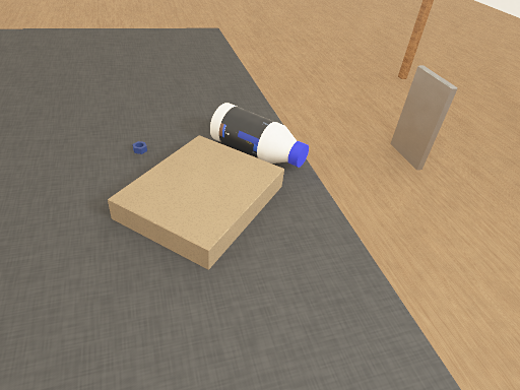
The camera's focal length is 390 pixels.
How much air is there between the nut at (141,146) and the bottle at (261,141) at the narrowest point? Roughly 8 cm.
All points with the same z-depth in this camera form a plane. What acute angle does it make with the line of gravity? Roughly 40 degrees.
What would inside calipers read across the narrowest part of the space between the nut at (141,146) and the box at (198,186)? Roughly 6 cm.
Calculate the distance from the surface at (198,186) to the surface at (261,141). Roughly 11 cm.
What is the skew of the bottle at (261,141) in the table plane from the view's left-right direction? Roughly 34 degrees.
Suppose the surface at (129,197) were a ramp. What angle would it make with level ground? Roughly 0 degrees.
